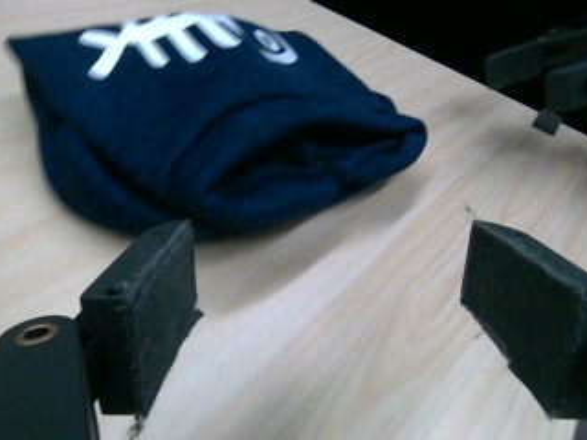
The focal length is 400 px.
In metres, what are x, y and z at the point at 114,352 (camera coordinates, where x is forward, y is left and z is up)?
(0.066, 0.030, -0.022)

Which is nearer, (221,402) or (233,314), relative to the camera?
(221,402)

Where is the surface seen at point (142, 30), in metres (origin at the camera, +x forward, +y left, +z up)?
(0.227, 0.087, 0.109)

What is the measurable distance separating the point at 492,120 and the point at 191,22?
0.857 feet

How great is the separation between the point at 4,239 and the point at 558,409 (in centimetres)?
19.9

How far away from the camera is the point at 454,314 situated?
19.0cm

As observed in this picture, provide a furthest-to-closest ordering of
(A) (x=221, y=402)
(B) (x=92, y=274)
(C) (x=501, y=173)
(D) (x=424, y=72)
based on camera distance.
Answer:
(D) (x=424, y=72), (C) (x=501, y=173), (B) (x=92, y=274), (A) (x=221, y=402)

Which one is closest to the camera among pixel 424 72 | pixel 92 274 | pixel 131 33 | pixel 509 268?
pixel 509 268

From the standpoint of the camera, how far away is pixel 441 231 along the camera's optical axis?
0.229 m

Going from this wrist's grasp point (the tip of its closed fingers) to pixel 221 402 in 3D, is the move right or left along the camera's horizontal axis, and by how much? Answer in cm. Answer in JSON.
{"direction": "left", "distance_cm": 3.6}

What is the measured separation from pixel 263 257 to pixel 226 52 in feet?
0.373

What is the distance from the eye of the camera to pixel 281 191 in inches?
7.37

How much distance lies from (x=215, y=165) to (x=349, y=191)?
0.280 ft

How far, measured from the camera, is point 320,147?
208 millimetres

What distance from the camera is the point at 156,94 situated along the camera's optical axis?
19.7cm

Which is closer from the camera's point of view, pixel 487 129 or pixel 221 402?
pixel 221 402

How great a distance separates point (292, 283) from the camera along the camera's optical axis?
7.24 inches

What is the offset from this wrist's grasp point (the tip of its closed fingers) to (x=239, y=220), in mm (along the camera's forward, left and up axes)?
(61, 34, 7)

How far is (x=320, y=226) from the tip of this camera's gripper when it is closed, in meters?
0.099

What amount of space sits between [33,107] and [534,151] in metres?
0.352

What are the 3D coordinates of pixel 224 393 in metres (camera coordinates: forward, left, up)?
(0.145, 0.025, -0.063)

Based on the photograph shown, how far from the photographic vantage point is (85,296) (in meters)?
0.065

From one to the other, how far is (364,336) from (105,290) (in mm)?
129

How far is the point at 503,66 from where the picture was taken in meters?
0.297

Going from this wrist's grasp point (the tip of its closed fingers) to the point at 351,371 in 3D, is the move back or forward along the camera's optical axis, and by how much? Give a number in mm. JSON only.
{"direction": "forward", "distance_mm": 46}

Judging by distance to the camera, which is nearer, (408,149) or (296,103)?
(296,103)

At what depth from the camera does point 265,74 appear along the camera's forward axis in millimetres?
208
